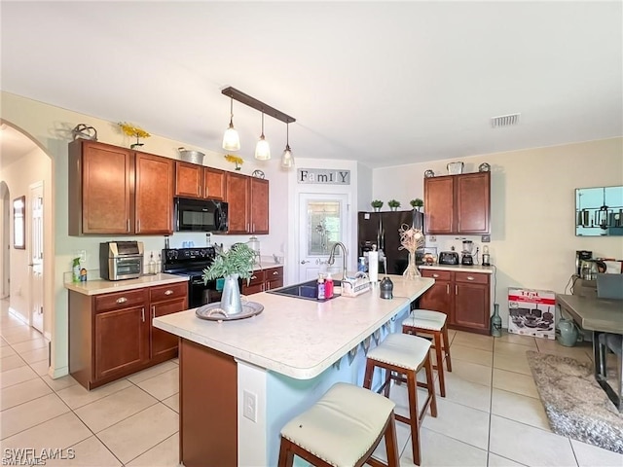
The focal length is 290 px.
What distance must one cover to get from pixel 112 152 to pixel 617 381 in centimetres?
531

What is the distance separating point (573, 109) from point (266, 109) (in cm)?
297

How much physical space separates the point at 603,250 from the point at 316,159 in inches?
161

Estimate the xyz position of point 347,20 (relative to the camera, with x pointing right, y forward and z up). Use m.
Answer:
(0.20, 1.64, 1.20)

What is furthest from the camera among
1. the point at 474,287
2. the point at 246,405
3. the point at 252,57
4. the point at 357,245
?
the point at 357,245

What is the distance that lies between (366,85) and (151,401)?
3217 mm

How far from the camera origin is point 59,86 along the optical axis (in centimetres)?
240

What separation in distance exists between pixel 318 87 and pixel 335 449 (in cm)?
241

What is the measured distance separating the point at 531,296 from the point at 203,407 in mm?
4322

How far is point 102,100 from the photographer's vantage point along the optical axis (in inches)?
104

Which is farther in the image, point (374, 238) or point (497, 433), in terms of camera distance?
point (374, 238)

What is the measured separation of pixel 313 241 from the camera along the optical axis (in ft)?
15.9

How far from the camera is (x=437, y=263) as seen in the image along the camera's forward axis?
4695 millimetres

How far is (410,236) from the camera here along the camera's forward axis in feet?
9.79

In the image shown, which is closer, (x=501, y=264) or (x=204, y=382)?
(x=204, y=382)

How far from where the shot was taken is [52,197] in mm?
2855

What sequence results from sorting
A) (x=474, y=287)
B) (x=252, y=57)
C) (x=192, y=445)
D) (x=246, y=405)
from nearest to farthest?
(x=246, y=405), (x=192, y=445), (x=252, y=57), (x=474, y=287)

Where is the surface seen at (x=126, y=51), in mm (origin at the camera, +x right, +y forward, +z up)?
(-1227, 1919, 1207)

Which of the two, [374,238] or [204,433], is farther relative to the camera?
[374,238]

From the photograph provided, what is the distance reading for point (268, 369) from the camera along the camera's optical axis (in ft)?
4.03

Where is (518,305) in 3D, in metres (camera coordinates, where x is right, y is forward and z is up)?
(2.89, 4.05, -1.00)

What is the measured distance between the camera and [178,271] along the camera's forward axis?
3.58m

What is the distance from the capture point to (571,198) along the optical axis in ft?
12.9
